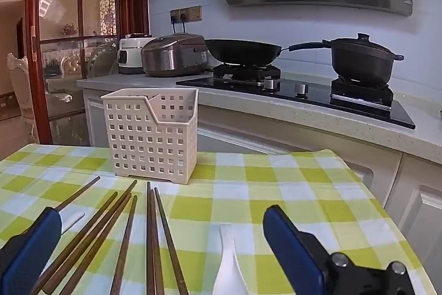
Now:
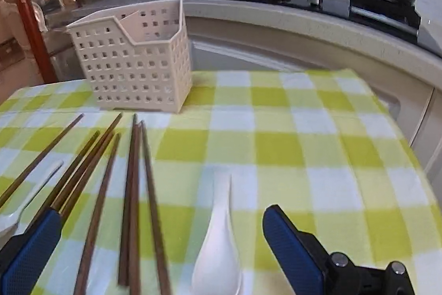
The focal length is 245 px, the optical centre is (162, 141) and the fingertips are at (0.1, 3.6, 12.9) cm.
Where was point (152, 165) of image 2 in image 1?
[167, 221]
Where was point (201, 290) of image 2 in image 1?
out of view
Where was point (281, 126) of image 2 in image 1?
[270, 196]
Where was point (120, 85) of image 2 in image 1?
[139, 155]
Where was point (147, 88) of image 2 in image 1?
[162, 161]
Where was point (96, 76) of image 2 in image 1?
[118, 145]
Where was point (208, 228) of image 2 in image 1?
[221, 265]
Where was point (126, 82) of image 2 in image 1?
[144, 153]
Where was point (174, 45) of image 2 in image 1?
[189, 127]
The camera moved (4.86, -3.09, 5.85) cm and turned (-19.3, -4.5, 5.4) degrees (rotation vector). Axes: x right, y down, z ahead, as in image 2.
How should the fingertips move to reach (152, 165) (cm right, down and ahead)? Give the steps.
Same point in image 1: (167, 221)
Lens distortion: small
Corrected for the turn = (167, 221) rotated by (19.3, 4.5, -5.4) degrees = (189, 134)
Disparity in x = 189 - 152 = 37 px
Pixels from centre = 189 - 162 = 27 px
Depth = (focal length · move right - pixels from centre · move ahead) / disparity = (245 · 4.86 - 27 · 5.85) / 37 = (1190.7 - 157.95) / 37 = 1032.75 / 37 = 27.9 cm
Right of the camera = (x - centre x) · depth / focal length = (152 - 162) · 27.9 / 245 = -1.1 cm
Down from the camera = (y - centre y) · depth / focal length = (165 - 141) · 27.9 / 245 = 2.7 cm
From the fingertips = (right, down, depth) - fingertips = (-1.1, 2.7, 27.9) - (0.1, 3.6, 12.9) = (-1.2, -0.9, 15.0) cm
Would closing now pinch that exact spot? no
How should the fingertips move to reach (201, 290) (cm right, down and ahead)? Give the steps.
Same point in image 1: out of view, so can't triangulate
Estimated depth ≈ 14.4 cm
Right of the camera ≈ 2.7 cm
Down from the camera ≈ 10.2 cm
From the fingertips = (right, down, depth) - fingertips = (2.7, 10.2, 14.4) - (0.1, 3.6, 12.9) = (2.6, 6.6, 1.5) cm
Would closing now pinch that exact spot? no
